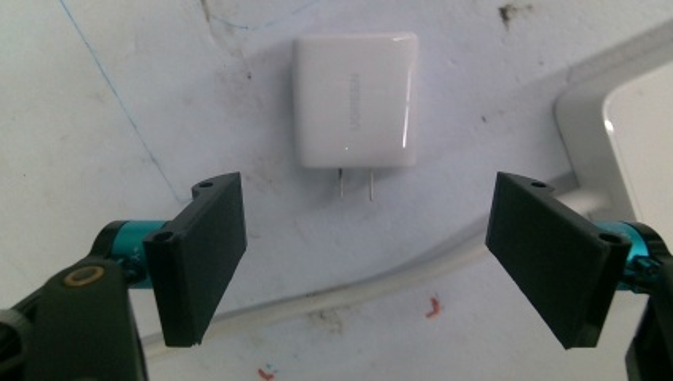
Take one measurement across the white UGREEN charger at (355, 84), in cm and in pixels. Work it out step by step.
Real span ≈ 4.6 cm
Opposite edges: (355, 35), (355, 167)
Span in the image = 167 − 35 = 132 px
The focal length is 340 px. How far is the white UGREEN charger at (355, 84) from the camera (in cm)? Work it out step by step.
Distance = focal length × real span ÷ span in the image = 340 × 4.6 ÷ 132 = 11.8 cm
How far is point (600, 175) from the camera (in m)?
0.132
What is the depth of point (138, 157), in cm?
16.1
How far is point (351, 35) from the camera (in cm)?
12.1
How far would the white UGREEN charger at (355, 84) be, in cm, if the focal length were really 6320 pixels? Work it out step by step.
Distance = focal length × real span ÷ span in the image = 6320 × 4.6 ÷ 132 = 220.2 cm
